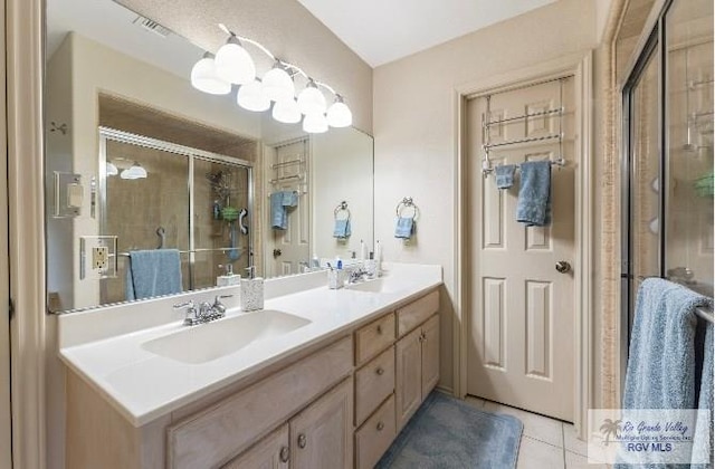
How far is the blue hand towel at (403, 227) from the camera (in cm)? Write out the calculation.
Endpoints: (405, 216), (405, 239)
Actual span ≈ 15.2 cm
Span in the image = 239 − 216 = 23 px
Focal length ≈ 320 px
Distance = focal length × actual span / span in the image = 320 × 15.2 / 23 = 211.5 cm
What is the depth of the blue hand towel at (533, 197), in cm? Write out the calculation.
Endpoints: (535, 160), (533, 225)
Actual span ≈ 35.4 cm
Span in the image = √((535 − 533)² + (225 − 160)²) = 65 px
Distance = focal length × actual span / span in the image = 320 × 35.4 / 65 = 174.3 cm
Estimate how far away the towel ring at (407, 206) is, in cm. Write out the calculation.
Endpoints: (395, 209), (419, 209)
Actual span ≈ 16.8 cm
Span in the image = 419 − 395 = 24 px
Distance = focal length × actual span / span in the image = 320 × 16.8 / 24 = 224.0 cm
